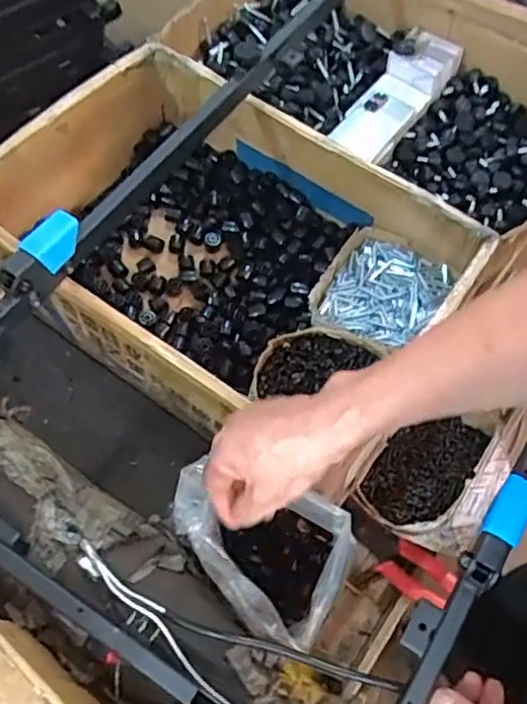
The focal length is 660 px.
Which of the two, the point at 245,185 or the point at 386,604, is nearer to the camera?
the point at 386,604

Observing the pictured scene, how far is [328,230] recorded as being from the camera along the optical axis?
0.895 metres

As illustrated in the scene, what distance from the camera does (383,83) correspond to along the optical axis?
0.994 m

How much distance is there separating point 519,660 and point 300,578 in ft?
1.058

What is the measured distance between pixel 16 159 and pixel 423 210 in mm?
480

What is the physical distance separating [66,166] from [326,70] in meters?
0.455

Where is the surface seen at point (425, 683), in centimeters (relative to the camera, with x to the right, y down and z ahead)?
(11.8, 24.0, 46.5)

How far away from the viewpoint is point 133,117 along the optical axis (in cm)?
92.1

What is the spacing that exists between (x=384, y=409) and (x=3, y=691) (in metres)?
0.312

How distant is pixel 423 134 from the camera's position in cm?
96.6

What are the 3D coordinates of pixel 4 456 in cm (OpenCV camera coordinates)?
(-22.1, 9.0, 58.8)

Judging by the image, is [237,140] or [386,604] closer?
[386,604]

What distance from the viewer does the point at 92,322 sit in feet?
2.323

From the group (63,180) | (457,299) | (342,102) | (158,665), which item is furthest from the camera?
(342,102)

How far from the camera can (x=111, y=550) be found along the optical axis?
558mm

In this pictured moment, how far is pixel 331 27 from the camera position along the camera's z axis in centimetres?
107.1

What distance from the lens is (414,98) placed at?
0.998m

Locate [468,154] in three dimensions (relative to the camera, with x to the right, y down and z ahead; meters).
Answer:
(0.301, -0.289, 0.944)

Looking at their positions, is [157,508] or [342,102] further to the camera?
[342,102]

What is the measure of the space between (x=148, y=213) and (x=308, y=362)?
1.141ft

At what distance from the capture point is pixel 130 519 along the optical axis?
59.9 centimetres

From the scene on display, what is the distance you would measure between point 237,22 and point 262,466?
842mm

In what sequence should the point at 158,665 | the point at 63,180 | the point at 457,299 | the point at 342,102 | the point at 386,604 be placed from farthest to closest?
the point at 342,102 → the point at 63,180 → the point at 386,604 → the point at 457,299 → the point at 158,665
